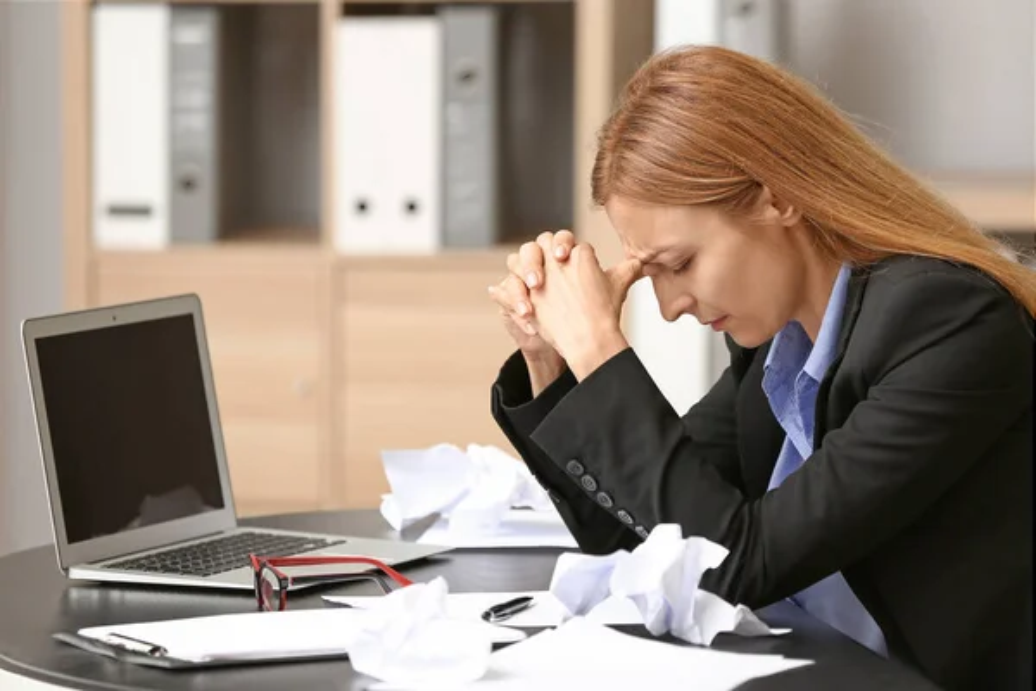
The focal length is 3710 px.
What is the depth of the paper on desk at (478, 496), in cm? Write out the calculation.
Opposite edges: (380, 512), (557, 513)
True size across the view ≈ 19.6 cm
Size in pixels = √((557 - 380)² + (513 - 512)²) = 177 px
Distance from the camera = focal length × true size / size in pixels = 3710 × 19.6 / 177 = 410.8 cm
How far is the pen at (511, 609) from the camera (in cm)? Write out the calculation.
Opposite edges: (481, 616), (534, 598)
True size across the view ≈ 5.5 cm
Size in pixels = √((534 - 481)² + (616 - 598)²) = 56 px
Distance from the camera = focal length × true size / size in pixels = 3710 × 5.5 / 56 = 364.4 cm
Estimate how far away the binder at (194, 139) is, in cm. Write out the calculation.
Opposite edges: (194, 7), (193, 242)
True size across the view ≈ 31.9 cm
Size in pixels = √((194 - 193)² + (242 - 7)²) = 235 px
Distance from the camera = focal length × true size / size in pixels = 3710 × 31.9 / 235 = 503.6 cm
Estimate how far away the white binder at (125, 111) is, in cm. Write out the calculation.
Opposite edges: (131, 4), (130, 248)
True size across the view ≈ 33.1 cm
Size in pixels = √((131 - 130)² + (248 - 4)²) = 244 px
Distance from the camera = focal length × true size / size in pixels = 3710 × 33.1 / 244 = 503.3 cm
